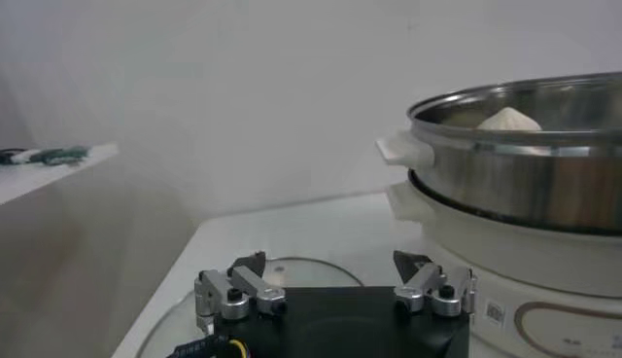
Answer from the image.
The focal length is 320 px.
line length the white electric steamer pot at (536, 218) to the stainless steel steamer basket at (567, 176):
4cm
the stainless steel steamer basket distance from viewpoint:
21cm
